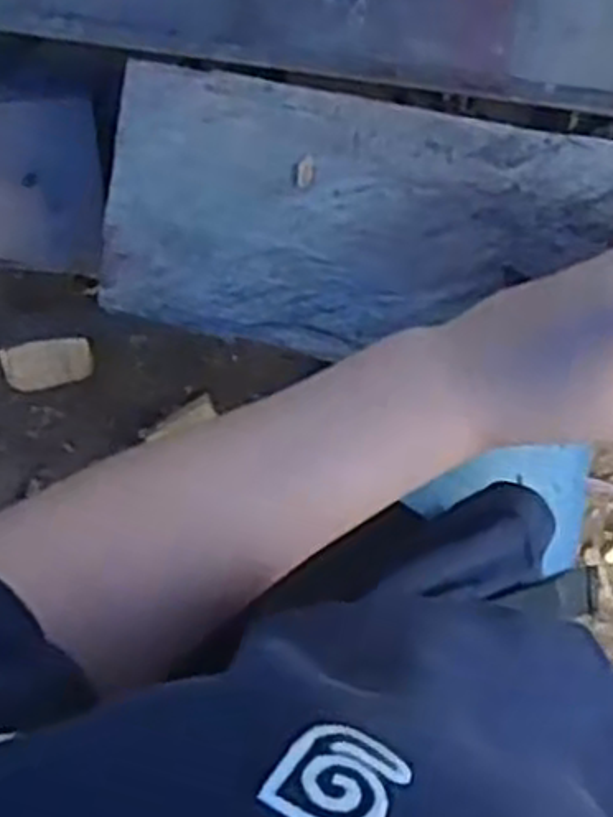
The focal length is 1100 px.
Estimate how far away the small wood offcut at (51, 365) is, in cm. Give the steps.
Edge pixels: (3, 374), (92, 352)
True size: about 9.1 cm
Apparent size = sqrt((92 - 3)^2 + (374 - 352)^2) = 92 px
Distance from the camera = focal length * true size / apparent size = 1100 * 9.1 / 92 = 108.8 cm
